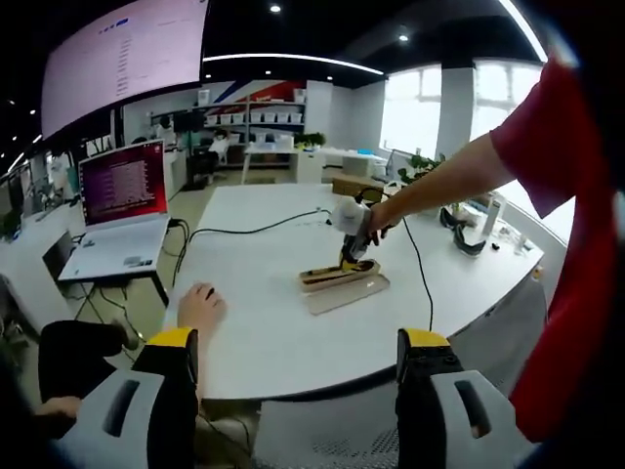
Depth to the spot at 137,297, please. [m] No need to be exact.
1.36 meters
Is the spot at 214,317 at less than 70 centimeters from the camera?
Yes
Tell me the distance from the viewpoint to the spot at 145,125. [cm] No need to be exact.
401 centimeters
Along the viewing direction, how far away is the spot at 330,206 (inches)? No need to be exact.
40 inches
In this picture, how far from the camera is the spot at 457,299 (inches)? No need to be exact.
19 inches
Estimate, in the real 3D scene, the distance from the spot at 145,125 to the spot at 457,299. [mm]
7135 millimeters
